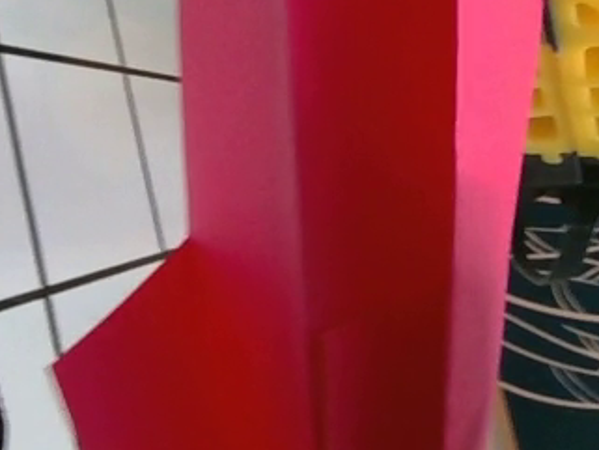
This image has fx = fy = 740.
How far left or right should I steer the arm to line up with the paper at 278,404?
0.4 cm to the left
